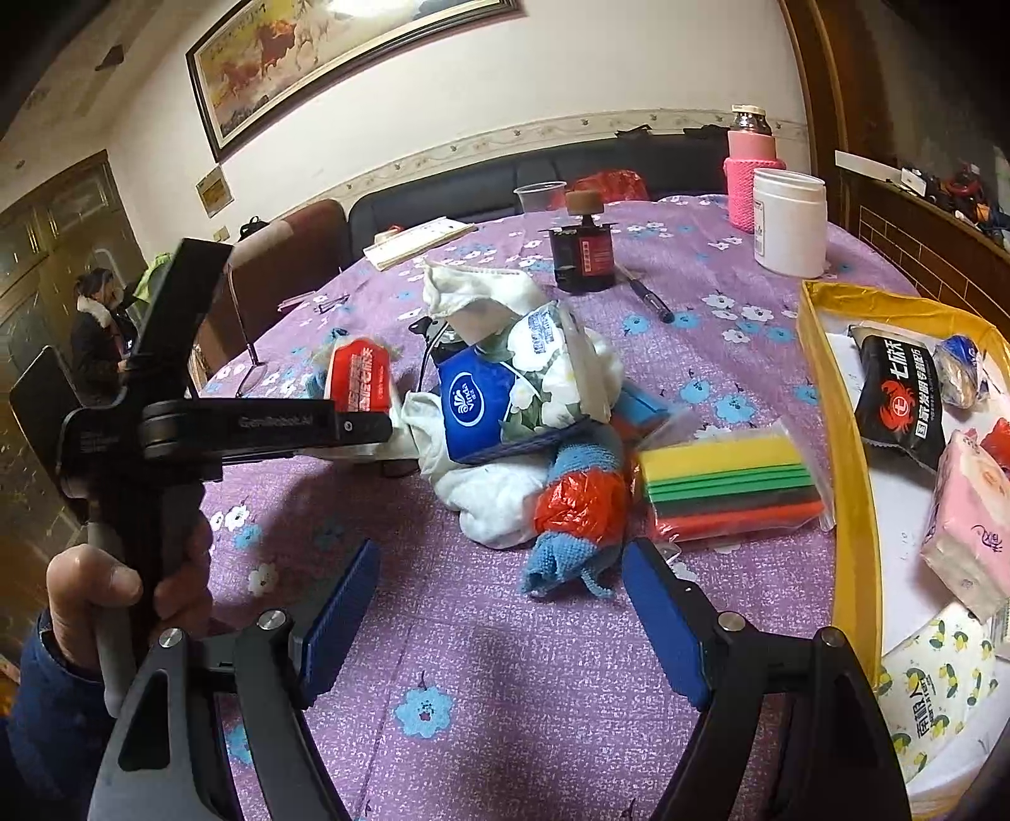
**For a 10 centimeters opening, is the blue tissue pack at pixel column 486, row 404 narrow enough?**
Yes.

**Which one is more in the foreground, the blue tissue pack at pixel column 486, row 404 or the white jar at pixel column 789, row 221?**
Between the white jar at pixel column 789, row 221 and the blue tissue pack at pixel column 486, row 404, the nearer to the camera turns out to be the blue tissue pack.

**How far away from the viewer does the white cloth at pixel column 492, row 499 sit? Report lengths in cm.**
In camera coordinates, the white cloth at pixel column 492, row 499 has a depth of 16.4 centimeters.

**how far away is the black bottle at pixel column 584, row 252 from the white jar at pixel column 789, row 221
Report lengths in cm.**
The distance separating the white jar at pixel column 789, row 221 and the black bottle at pixel column 584, row 252 is roughly 21.7 centimeters.

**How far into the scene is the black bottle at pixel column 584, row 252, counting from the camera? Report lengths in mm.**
The depth of the black bottle at pixel column 584, row 252 is 303 millimeters.

